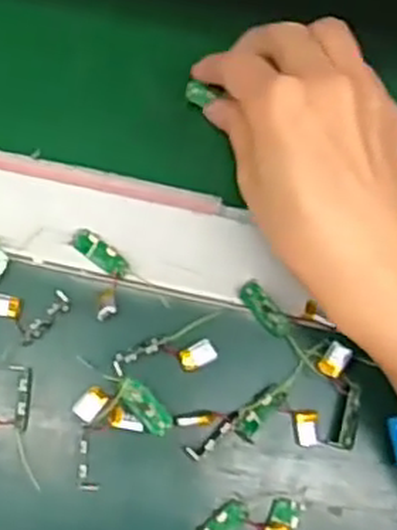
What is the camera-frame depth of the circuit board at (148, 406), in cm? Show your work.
Edges: (121, 380), (167, 430)
Real size parallel to the image plane: about 3.0 cm
Apparent size = sqrt((167 - 121)^2 + (430 - 380)^2) = 68 px
Focal length: about 800 px
Distance = focal length * real size / apparent size = 800 * 3.0 / 68 = 35.3 cm
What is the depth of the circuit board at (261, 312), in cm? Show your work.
Edges: (242, 284), (287, 335)
Real size parallel to the image plane: about 3.0 cm
Apparent size = sqrt((287 - 242)^2 + (335 - 284)^2) = 68 px
Distance = focal length * real size / apparent size = 800 * 3.0 / 68 = 35.3 cm
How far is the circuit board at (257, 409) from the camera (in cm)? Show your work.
Edges: (278, 386), (237, 436)
Real size parallel to the image plane: about 2.8 cm
Apparent size = sqrt((278 - 237)^2 + (436 - 386)^2) = 65 px
Distance = focal length * real size / apparent size = 800 * 2.8 / 65 = 34.5 cm
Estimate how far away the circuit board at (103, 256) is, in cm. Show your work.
Edges: (74, 232), (127, 274)
Real size parallel to the image plane: about 3.1 cm
Apparent size = sqrt((127 - 74)^2 + (274 - 232)^2) = 68 px
Distance = focal length * real size / apparent size = 800 * 3.1 / 68 = 36.5 cm
